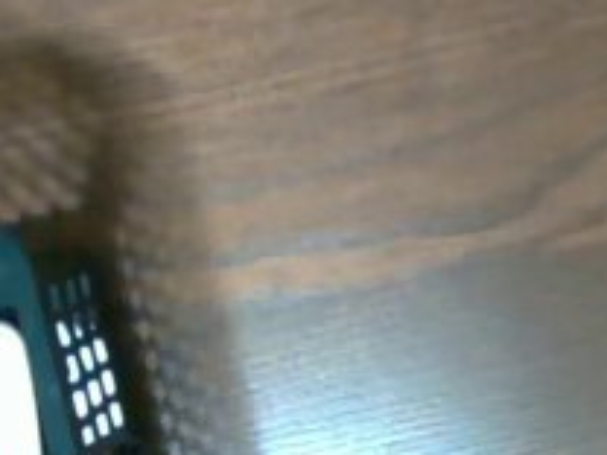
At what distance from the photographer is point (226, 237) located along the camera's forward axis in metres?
0.383

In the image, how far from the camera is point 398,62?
36.4 cm

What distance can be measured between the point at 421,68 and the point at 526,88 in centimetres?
4.1

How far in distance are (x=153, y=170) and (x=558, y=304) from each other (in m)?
0.167

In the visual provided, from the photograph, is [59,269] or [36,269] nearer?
[36,269]

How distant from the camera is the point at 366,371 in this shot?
0.377 metres

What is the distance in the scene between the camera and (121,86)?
386 mm

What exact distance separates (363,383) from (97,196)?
0.417ft

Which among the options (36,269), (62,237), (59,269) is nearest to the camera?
(36,269)

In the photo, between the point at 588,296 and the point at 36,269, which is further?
the point at 588,296

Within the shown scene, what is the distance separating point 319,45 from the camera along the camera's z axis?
370 mm

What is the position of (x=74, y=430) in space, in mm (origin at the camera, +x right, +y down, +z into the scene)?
(-71, 65, 326)

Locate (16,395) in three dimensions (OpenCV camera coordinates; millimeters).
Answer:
(-106, 63, 389)

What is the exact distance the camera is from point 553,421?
0.364 m

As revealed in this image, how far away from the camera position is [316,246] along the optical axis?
37.6 cm

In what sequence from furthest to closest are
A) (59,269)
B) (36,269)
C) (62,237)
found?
(62,237) → (59,269) → (36,269)

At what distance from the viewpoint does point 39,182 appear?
1.299 ft

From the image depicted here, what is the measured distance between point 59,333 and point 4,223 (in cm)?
8.9

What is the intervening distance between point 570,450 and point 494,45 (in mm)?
161

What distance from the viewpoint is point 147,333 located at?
0.392m

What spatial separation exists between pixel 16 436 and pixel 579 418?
21.6 centimetres

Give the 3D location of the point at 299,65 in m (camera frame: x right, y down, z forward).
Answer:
(0.000, -0.063, 0.372)
